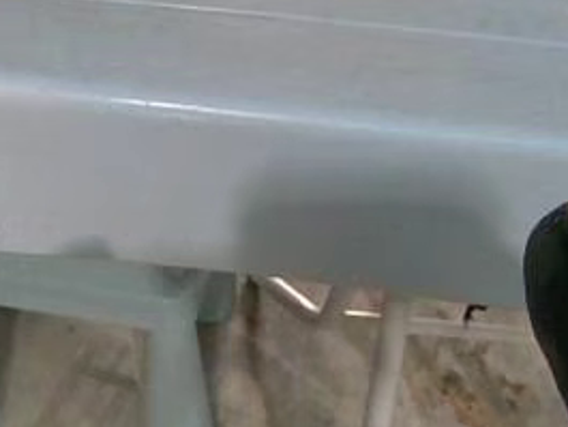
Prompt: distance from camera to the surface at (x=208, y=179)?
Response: 6.3 in

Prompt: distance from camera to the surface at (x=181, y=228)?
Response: 6.5 in

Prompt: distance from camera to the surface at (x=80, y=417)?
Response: 38.5 in

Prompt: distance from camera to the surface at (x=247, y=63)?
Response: 6.6 in

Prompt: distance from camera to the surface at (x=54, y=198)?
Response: 6.5 in

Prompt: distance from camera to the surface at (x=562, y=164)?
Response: 6.2 in

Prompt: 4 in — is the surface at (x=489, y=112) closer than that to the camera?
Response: nope

